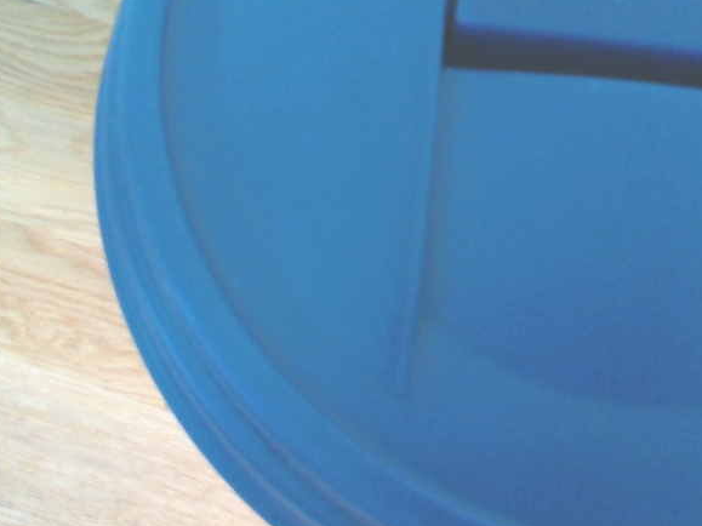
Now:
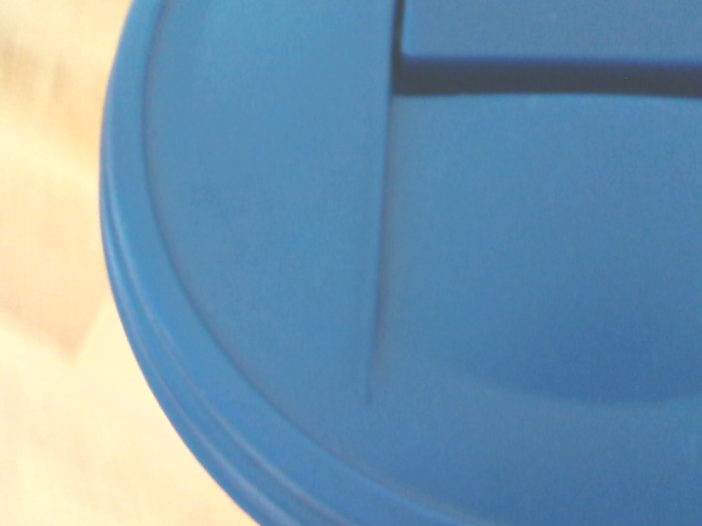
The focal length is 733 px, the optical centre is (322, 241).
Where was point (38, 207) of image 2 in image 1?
out of view
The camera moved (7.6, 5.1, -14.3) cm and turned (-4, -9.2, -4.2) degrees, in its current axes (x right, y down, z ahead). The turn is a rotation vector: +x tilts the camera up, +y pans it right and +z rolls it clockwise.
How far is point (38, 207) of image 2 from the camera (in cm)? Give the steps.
Same point in image 1: out of view, so can't triangulate
Depth ≈ 44.4 cm
